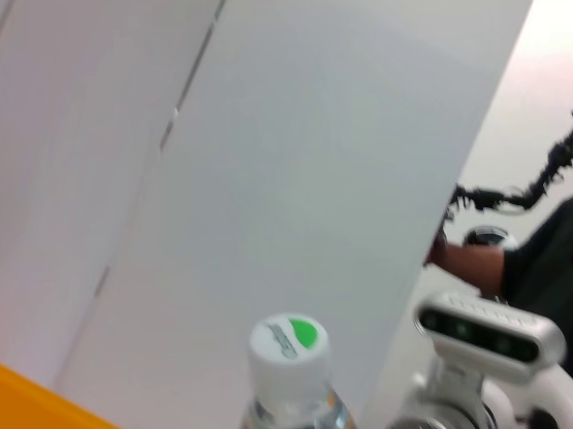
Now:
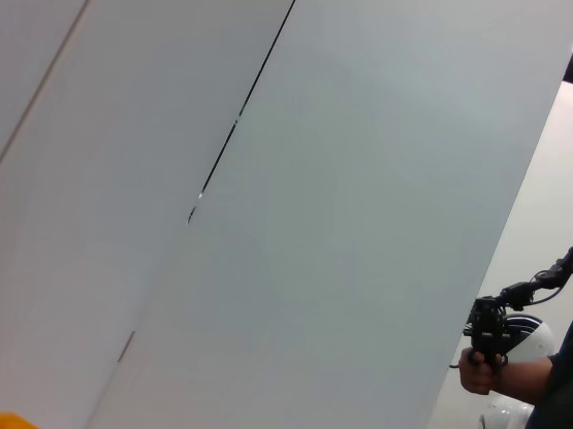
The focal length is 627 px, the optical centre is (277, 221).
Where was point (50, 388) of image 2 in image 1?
[28, 328]
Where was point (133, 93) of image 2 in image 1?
[90, 41]
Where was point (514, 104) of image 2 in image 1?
[482, 35]
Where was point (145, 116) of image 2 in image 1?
[104, 62]
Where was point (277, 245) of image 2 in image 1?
[246, 183]
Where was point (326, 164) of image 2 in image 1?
[294, 100]
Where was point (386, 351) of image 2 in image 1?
[351, 282]
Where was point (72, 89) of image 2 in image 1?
[26, 46]
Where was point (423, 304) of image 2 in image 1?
[387, 237]
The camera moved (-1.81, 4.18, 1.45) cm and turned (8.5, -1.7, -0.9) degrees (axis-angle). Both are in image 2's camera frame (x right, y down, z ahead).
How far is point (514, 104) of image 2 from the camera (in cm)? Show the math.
In image 1: (482, 35)
Lens distortion: small
Without the rotation = (482, 35) rotated by (-8.5, 1.7, 0.9) degrees = (498, 135)
Shift in y = 135 - 104 = 31 px
Pixels from centre = 135 - 221 = -86 px
Depth = (focal length · move down - pixels from centre · move ahead) / shift = (627 · 4.18 - (-86) · 1.45) / 31 = (2620.86 - (-124.7)) / 31 = 2745.56 / 31 = 88.6 cm
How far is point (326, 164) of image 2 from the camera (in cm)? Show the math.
In image 1: (294, 100)
Lens distortion: small
Without the rotation = (294, 100) rotated by (-8.5, 1.7, 0.9) degrees = (313, 195)
Shift in y = 195 - 164 = 31 px
Pixels from centre = 195 - 221 = -26 px
Depth = (focal length · move down - pixels from centre · move ahead) / shift = (627 · 4.18 - (-26) · 1.45) / 31 = (2620.86 - (-37.7)) / 31 = 2658.56 / 31 = 85.8 cm
